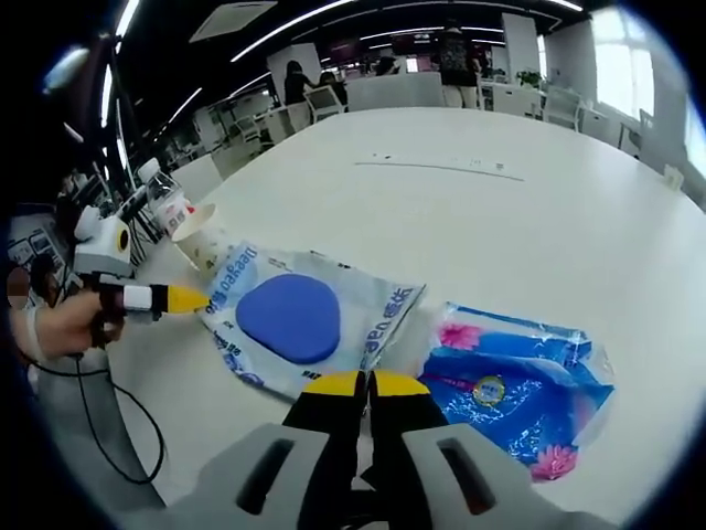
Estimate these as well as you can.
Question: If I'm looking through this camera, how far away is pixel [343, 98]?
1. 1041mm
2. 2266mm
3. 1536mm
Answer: 2. 2266mm

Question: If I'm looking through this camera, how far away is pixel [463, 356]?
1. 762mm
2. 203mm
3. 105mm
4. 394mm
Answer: 3. 105mm

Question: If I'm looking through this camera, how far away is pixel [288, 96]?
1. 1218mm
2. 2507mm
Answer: 2. 2507mm

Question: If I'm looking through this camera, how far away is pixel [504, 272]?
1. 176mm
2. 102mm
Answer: 1. 176mm

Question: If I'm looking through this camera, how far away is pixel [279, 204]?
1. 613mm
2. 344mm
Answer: 2. 344mm

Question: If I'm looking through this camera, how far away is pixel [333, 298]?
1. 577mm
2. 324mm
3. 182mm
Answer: 3. 182mm

